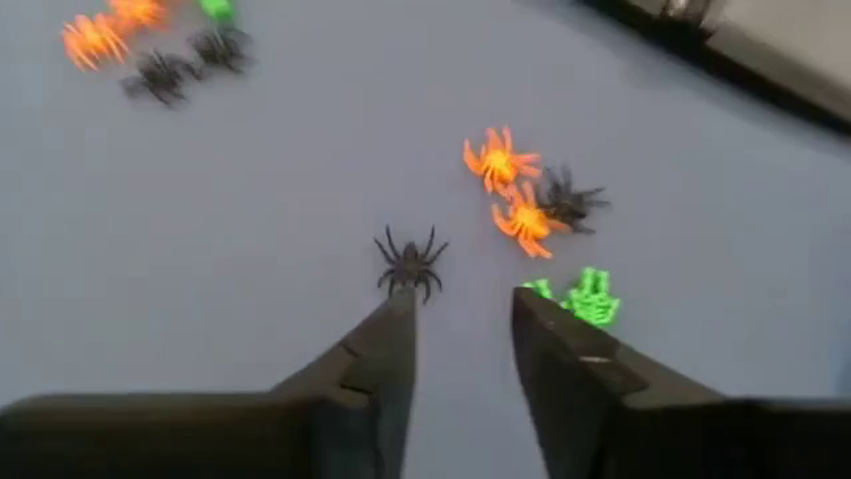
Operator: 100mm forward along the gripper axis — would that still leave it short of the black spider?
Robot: No
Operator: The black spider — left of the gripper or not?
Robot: Yes
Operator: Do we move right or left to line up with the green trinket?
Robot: right
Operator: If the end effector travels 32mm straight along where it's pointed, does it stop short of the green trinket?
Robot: Yes
